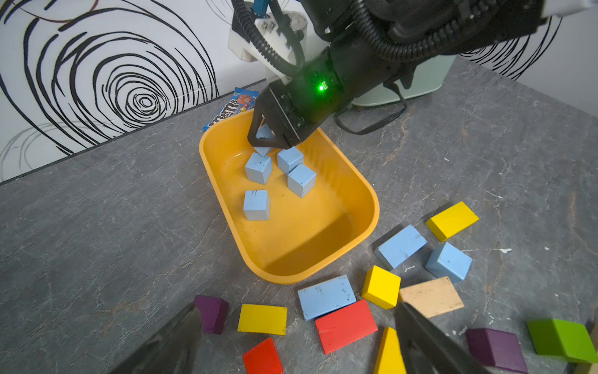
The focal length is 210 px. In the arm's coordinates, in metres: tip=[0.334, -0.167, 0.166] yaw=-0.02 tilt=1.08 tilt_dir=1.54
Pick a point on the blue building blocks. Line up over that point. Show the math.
Blue building blocks: at (257, 204)
Spot straight below the gripper: (296, 329)
Error right in the picture ≈ -0.051 m
Error up in the picture ≈ 0.128 m
Picture right, in the arm's axes = (cos(yaw), sin(yaw)) = (cos(-0.02), sin(-0.02)) = (1.000, -0.020)
Picture up, in the arm's axes = (-sin(yaw), cos(yaw)) = (0.020, 1.000)
Move = error right × picture right + error up × picture up = -0.051 × (1.000, -0.020) + 0.128 × (0.020, 1.000) = (-0.048, 0.129) m
Target = tip + move = (0.334, -0.167) + (-0.048, 0.129) = (0.286, -0.038) m
Distance to move = √((-0.048)² + 0.129²) = 0.138 m
Lined up to begin with (within 0.02 m)? 0.138 ≥ 0.02, so no
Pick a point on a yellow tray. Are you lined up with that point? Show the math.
Yellow tray: at (307, 236)
Spot straight below the gripper: (296, 329)
Error right in the picture ≈ 0.015 m
Error up in the picture ≈ 0.100 m
Picture right, in the arm's axes = (cos(yaw), sin(yaw)) = (cos(-0.02), sin(-0.02)) = (1.000, -0.020)
Picture up, in the arm's axes = (-sin(yaw), cos(yaw)) = (0.020, 1.000)
Move = error right × picture right + error up × picture up = 0.015 × (1.000, -0.020) + 0.100 × (0.020, 1.000) = (0.017, 0.100) m
Target = tip + move = (0.334, -0.167) + (0.017, 0.100) = (0.351, -0.067) m
Distance to move = √(0.017² + 0.100²) = 0.101 m
Lined up (within 0.02 m)? 0.101 ≥ 0.02, so no
